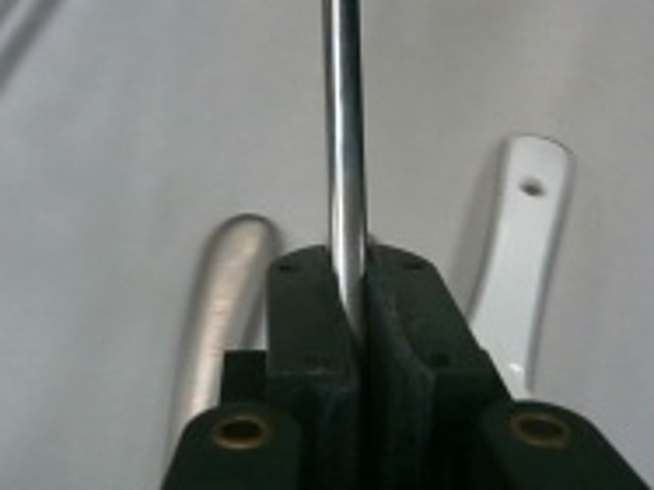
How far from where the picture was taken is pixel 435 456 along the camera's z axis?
7.8 cm

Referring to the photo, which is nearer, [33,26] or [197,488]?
[197,488]

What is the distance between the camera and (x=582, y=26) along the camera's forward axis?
0.724 feet

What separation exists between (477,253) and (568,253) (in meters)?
0.02

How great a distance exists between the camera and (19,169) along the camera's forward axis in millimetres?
204

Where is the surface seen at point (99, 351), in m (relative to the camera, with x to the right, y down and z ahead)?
(-0.057, 0.027, 0.186)

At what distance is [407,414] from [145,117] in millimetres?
152

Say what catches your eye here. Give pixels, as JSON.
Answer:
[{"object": "thin steel rod", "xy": [340, 47]}]

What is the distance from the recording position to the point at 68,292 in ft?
0.63

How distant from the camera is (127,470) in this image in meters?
0.18

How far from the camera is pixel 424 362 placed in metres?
0.08

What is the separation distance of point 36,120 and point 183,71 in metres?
0.04

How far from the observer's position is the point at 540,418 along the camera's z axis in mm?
75

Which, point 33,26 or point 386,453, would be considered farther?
point 33,26

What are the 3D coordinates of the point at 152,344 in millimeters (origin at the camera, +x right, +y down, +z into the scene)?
(-44, 25, 187)

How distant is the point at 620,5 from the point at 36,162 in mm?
171

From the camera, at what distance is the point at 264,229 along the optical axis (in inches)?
7.77

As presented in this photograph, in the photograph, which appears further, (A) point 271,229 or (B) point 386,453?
(A) point 271,229
